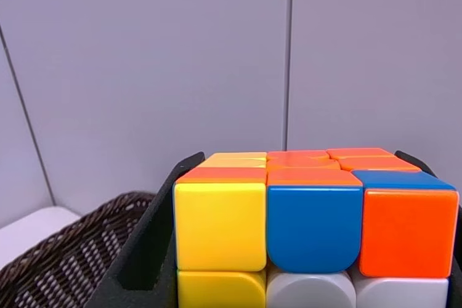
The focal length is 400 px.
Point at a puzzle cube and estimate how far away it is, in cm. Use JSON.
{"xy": [410, 207], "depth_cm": 8.1}
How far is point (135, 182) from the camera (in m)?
0.451
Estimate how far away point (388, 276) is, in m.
0.086
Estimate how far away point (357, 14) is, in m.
0.244
